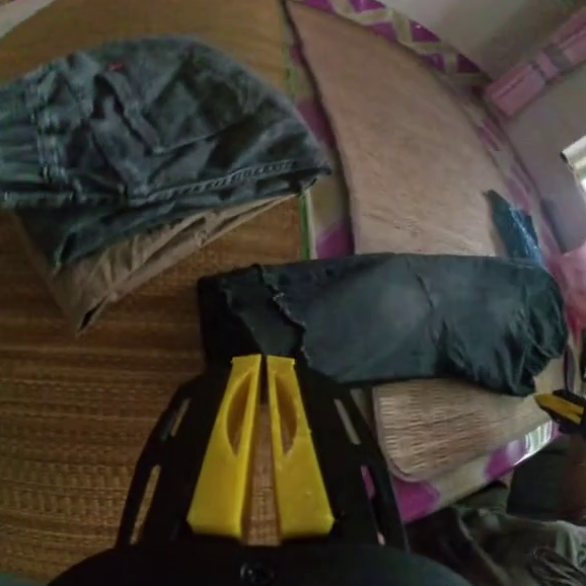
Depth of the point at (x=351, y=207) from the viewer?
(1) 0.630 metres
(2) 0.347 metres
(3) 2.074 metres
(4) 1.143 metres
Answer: 1
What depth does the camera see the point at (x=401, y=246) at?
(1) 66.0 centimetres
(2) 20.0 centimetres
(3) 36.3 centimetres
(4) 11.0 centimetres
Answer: 1
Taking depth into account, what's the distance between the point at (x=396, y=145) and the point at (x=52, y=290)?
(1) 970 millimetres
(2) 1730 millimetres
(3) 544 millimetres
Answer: 1
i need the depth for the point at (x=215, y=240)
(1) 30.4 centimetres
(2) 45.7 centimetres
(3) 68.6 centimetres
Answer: 2
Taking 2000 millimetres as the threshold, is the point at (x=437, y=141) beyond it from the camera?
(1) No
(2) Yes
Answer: 1
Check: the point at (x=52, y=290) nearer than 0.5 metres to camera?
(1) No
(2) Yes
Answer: 2
